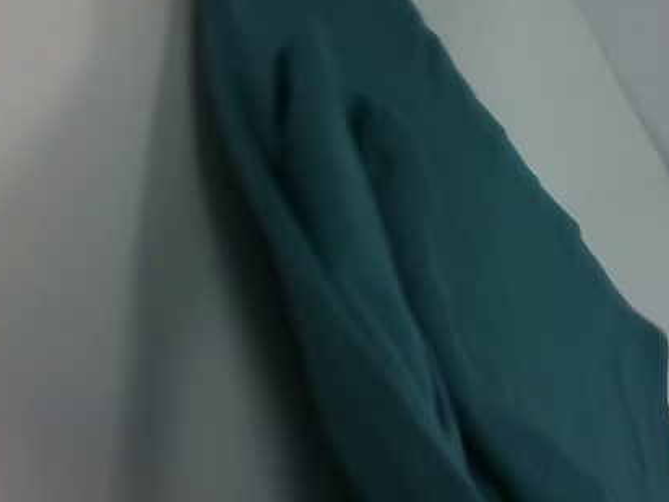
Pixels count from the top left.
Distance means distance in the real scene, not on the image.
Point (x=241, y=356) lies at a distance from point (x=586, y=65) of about 28 inches.
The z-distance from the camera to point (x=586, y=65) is 36 inches.
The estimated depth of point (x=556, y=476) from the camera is 14 inches.
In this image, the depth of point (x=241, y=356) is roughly 11 inches.
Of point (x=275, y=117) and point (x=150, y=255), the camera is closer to point (x=150, y=255).
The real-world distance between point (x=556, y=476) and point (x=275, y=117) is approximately 7 inches.
